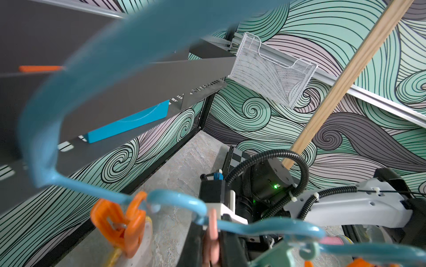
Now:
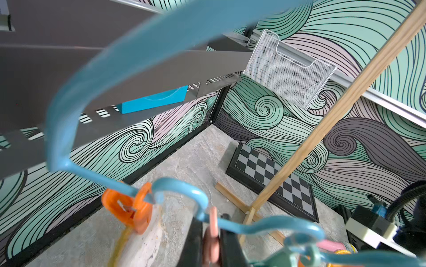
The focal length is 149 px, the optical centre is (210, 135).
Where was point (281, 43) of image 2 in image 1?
[262, 45]
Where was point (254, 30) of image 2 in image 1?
[235, 33]
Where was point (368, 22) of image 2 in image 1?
[344, 22]
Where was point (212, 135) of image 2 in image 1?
[202, 142]
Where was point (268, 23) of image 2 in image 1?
[248, 26]
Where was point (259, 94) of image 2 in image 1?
[245, 96]
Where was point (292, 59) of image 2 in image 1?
[275, 60]
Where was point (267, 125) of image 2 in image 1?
[256, 126]
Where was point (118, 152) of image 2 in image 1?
[100, 173]
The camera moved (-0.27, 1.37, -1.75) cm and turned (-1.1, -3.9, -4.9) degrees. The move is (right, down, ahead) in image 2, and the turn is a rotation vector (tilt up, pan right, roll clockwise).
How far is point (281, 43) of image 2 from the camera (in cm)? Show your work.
Match in image 1: (262, 45)
Lens distortion: small, but non-square pixels can throw off triangulation
Estimated depth ≈ 54.6 cm
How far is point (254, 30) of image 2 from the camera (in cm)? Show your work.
Match in image 1: (235, 33)
Lens distortion: small, but non-square pixels can throw off triangulation
Estimated depth ≈ 60.0 cm
